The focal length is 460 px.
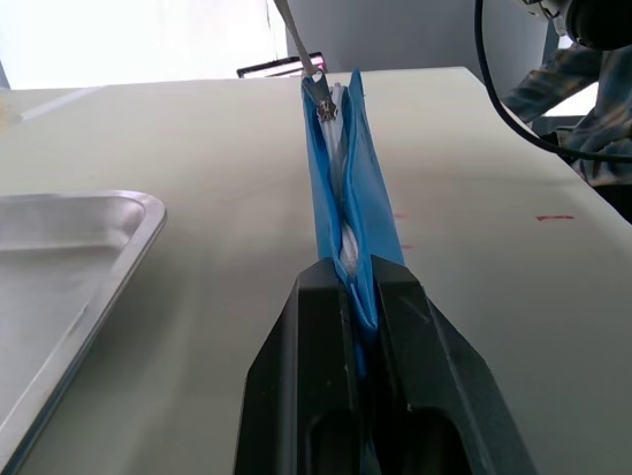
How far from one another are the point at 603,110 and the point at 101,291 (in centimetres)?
102.9

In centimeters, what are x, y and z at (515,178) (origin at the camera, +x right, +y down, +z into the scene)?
(14.3, -4.3, 32.3)

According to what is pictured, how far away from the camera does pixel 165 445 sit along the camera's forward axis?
15.9 cm

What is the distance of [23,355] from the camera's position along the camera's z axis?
20.6 centimetres

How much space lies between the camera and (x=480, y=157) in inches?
14.12

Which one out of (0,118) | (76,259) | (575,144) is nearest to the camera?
(76,259)

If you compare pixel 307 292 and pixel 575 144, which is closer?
pixel 307 292

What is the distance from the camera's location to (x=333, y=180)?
0.110 metres

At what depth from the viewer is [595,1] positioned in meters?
0.233

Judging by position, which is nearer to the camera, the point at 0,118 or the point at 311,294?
the point at 311,294

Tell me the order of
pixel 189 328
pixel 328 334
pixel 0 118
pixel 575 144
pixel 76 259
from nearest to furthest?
pixel 328 334, pixel 189 328, pixel 76 259, pixel 0 118, pixel 575 144

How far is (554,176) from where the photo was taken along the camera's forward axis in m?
0.320

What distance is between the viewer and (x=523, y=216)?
0.908 feet

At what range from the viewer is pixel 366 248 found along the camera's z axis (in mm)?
88

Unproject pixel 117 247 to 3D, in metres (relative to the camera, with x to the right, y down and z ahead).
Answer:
(-0.123, 0.006, 0.276)

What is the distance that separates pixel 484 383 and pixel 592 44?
262mm

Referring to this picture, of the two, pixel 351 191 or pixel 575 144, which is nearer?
pixel 351 191

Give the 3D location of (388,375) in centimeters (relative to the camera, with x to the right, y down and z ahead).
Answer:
(1.0, 1.9, 6.4)

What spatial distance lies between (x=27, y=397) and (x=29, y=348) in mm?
74

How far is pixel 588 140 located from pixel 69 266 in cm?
98.5

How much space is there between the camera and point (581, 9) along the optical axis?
238 mm

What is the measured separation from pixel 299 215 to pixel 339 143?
7.08 inches
